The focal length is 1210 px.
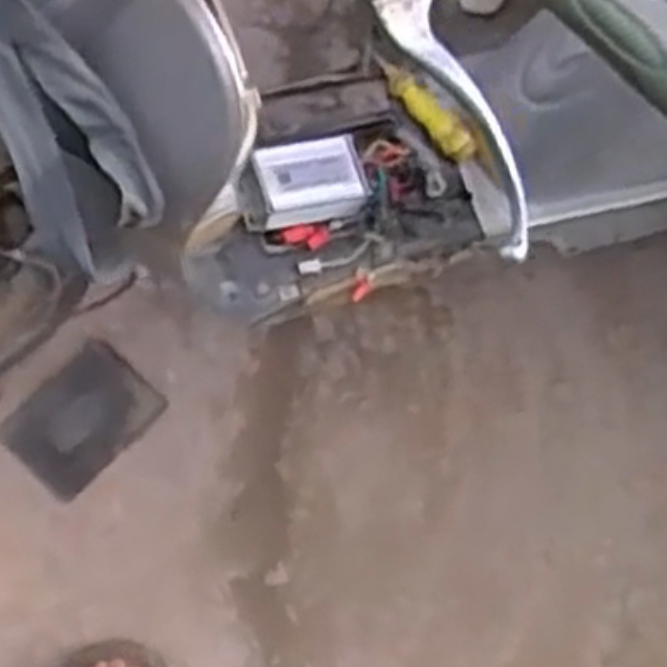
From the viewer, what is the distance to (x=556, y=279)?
1558mm

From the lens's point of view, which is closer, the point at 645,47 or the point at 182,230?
the point at 645,47

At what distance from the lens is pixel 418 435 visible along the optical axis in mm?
1471

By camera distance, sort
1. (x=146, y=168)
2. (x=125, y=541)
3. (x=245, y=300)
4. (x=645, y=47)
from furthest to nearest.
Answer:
(x=125, y=541) > (x=245, y=300) > (x=146, y=168) > (x=645, y=47)

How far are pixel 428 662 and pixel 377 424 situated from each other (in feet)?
0.923

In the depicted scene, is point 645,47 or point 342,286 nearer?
point 645,47

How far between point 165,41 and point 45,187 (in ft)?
0.439

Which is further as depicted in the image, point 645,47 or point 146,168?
point 146,168

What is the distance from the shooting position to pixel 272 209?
1.151 meters

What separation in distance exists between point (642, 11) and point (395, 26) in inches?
3.92

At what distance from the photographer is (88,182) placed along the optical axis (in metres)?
0.744

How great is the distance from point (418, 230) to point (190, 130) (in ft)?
1.548

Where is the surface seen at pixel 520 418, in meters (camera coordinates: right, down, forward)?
(0.222, 0.102, 1.492)

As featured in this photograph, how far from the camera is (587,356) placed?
1539mm

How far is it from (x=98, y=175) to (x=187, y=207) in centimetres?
6.1

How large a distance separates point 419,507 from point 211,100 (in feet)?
2.704

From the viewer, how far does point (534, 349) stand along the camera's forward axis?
5.039 ft

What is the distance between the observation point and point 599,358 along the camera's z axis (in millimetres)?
1540

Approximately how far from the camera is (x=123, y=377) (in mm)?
1438

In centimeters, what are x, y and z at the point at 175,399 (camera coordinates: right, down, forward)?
(-19.1, 7.9, 144.1)

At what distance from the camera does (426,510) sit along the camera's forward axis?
1.436 m

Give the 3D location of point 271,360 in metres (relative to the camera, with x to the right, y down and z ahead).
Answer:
(-0.078, 0.033, 1.486)

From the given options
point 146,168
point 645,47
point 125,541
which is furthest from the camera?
point 125,541
